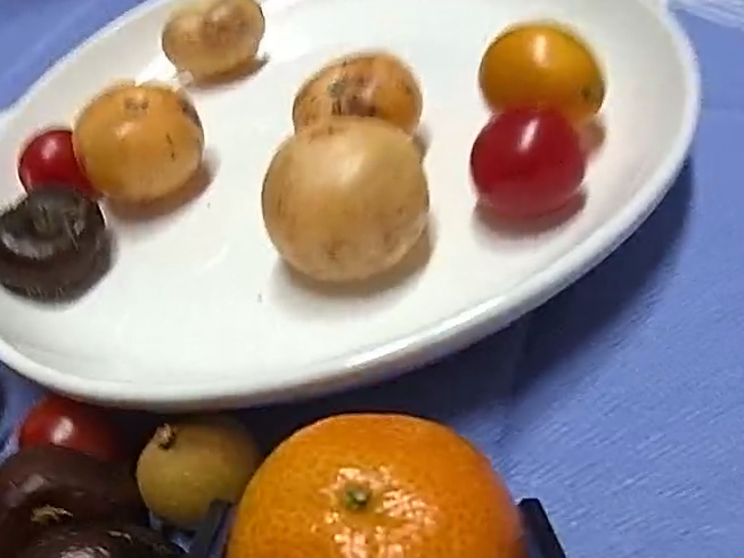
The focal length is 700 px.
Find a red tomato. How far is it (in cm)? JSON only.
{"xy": [525, 158], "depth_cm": 17.3}
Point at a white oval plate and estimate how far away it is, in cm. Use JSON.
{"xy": [196, 318], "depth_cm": 19.6}
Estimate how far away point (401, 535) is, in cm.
9.2
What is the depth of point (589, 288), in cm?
17.9
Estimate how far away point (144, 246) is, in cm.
22.2
